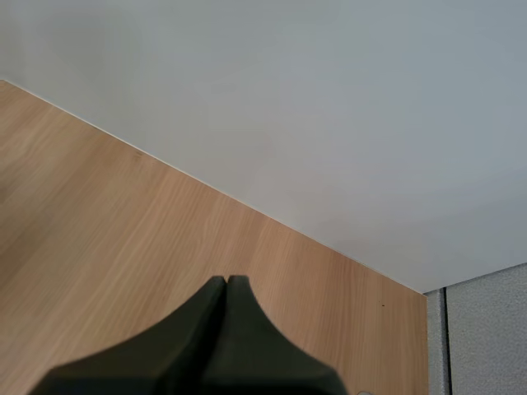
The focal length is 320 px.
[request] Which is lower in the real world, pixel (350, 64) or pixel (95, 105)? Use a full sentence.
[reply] Of pixel (350, 64) and pixel (95, 105), pixel (95, 105) is lower.
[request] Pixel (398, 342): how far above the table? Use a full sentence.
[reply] Pixel (398, 342) is 0.000 meters above the table.
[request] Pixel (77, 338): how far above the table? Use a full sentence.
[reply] Pixel (77, 338) is 0.000 meters above the table.
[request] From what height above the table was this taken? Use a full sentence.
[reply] The camera is 0.415 meters above the table.
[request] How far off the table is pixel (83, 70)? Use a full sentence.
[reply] Measured up from the table, pixel (83, 70) is at 0.096 meters.
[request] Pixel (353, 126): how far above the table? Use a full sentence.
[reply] Pixel (353, 126) is 0.221 meters above the table.
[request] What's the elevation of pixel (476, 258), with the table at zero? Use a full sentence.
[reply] Measured up from the table, pixel (476, 258) is at 0.141 meters.
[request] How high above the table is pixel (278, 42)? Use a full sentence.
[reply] Measured up from the table, pixel (278, 42) is at 0.257 meters.
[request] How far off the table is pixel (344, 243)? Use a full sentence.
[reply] Pixel (344, 243) is 0.028 meters above the table.
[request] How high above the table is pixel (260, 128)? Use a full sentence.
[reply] Measured up from the table, pixel (260, 128) is at 0.155 meters.
